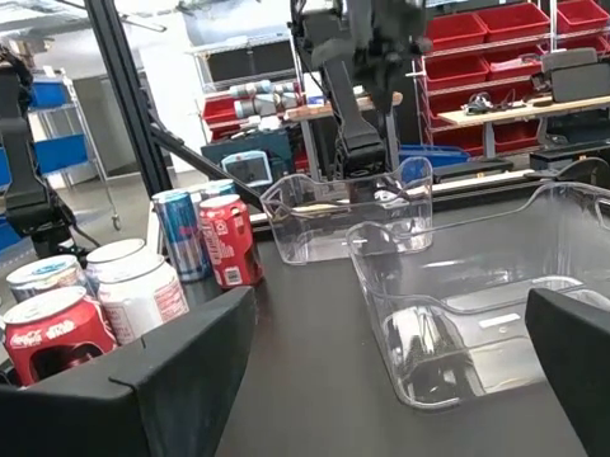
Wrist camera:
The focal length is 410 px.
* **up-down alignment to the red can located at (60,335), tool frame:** 4.7 in down
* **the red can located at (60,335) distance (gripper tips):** 11.7 in
